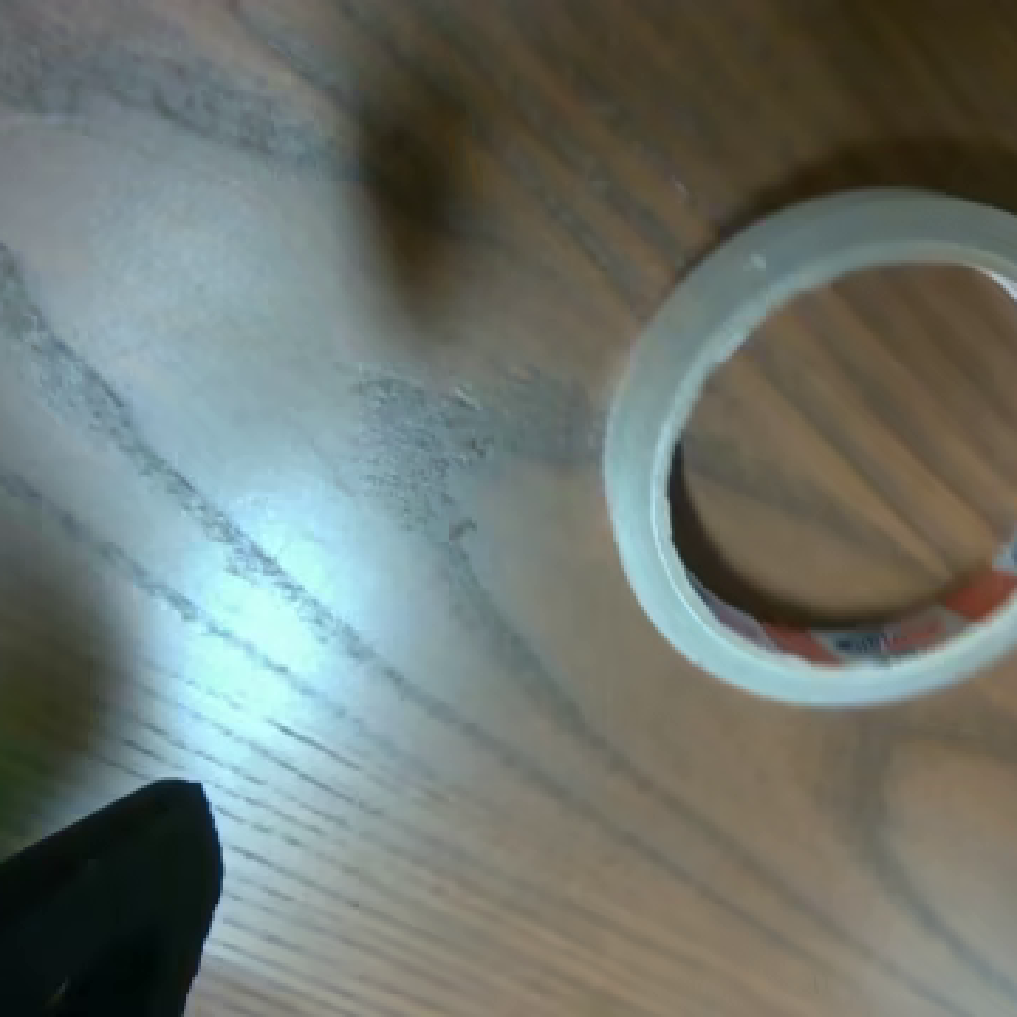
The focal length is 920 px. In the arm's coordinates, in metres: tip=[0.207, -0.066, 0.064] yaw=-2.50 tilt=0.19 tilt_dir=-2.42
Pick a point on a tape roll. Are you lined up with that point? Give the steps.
Tape roll: at (840, 235)
Where the gripper would land: (552, 518)
Offset right in the picture ~ 0.044 m
Offset up in the picture ~ 0.050 m
Picture right, in the arm's axes = (cos(yaw), sin(yaw)) = (cos(-2.50), sin(-2.50)) = (-0.801, -0.598)
Picture up, in the arm's axes = (-sin(yaw), cos(yaw)) = (0.598, -0.801)
Move = offset right * picture right + offset up * picture up = 0.044 * (-0.801, -0.598) + 0.050 * (0.598, -0.801) = (-0.005, -0.066) m
Target = tip + move = (0.207, -0.066) + (-0.005, -0.066) = (0.202, -0.132) m
Length of the move = sqrt((-0.005)**2 + (-0.066)**2) = 0.066 m
Lined up (within 0.02 m)? 0.066 >= 0.02, so no
